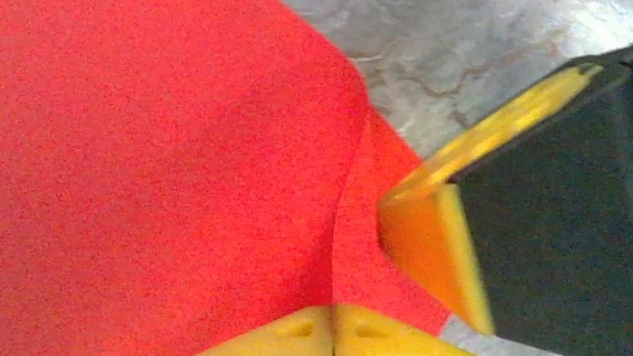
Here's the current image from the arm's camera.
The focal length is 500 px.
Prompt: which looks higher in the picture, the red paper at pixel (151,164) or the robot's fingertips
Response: In the picture, the red paper at pixel (151,164) appears higher than the robot's fingertips.

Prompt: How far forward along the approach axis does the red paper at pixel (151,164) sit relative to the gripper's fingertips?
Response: About 3.0 centimeters, forward only.

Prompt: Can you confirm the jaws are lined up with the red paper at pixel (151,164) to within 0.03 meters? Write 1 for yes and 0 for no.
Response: 0

